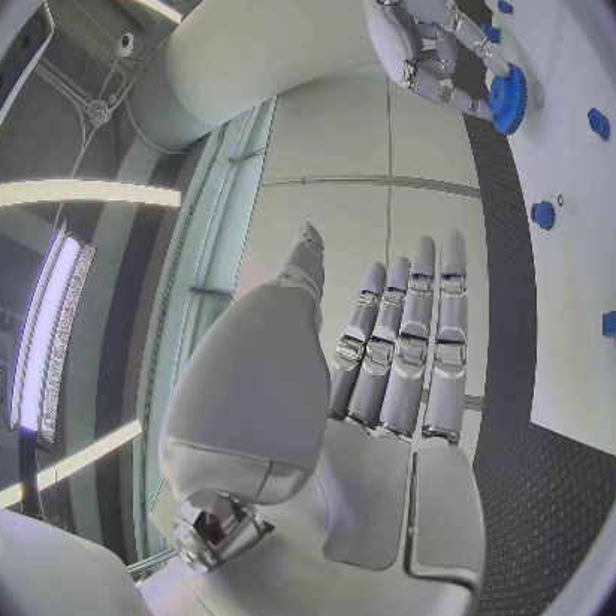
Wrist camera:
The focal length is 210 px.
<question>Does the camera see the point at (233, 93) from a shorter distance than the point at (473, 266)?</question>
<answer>no</answer>
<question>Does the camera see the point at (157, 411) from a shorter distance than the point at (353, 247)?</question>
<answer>no</answer>
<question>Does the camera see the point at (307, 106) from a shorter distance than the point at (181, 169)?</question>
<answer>yes</answer>
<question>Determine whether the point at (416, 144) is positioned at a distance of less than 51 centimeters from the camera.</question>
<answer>no</answer>
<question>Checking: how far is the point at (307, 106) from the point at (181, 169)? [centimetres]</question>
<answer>126.1 centimeters</answer>
